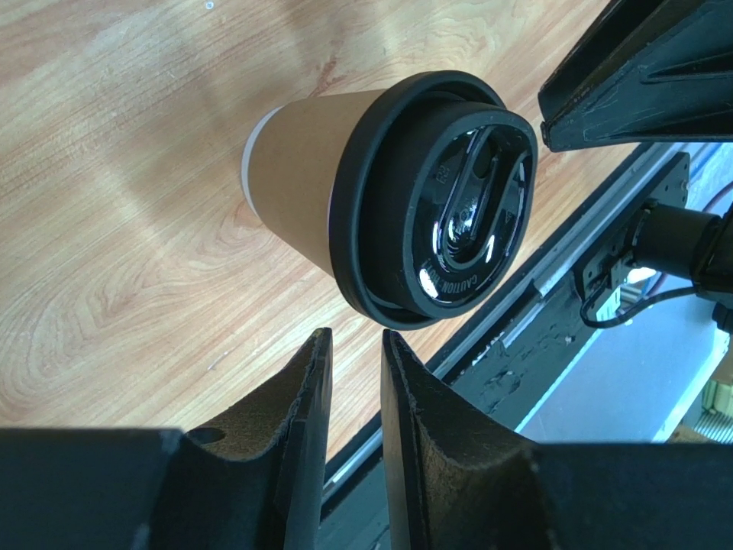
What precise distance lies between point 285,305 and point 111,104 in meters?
0.12

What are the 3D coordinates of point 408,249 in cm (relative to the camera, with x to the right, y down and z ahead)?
(1.2, -0.7, 14.5)

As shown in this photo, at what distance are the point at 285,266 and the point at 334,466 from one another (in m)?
0.15

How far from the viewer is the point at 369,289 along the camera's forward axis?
157mm

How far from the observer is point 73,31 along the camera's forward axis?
0.542 feet

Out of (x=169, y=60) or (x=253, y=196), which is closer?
(x=169, y=60)

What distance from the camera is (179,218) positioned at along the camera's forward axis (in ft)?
0.68

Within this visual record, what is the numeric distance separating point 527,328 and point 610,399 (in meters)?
0.26

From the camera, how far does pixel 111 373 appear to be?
20.9cm

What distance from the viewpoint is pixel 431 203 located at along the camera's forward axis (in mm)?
149

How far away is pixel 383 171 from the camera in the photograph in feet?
0.48

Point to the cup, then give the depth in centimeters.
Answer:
(316,190), 15.9 centimeters

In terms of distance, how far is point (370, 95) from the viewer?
0.548ft

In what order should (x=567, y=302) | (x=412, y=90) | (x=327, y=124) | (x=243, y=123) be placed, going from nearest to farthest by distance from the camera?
1. (x=412, y=90)
2. (x=327, y=124)
3. (x=243, y=123)
4. (x=567, y=302)

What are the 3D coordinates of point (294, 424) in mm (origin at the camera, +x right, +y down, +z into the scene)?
(-12, 24, 79)

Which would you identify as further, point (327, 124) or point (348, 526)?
point (348, 526)

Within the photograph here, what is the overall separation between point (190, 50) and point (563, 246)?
0.34 meters

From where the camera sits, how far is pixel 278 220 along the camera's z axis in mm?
194
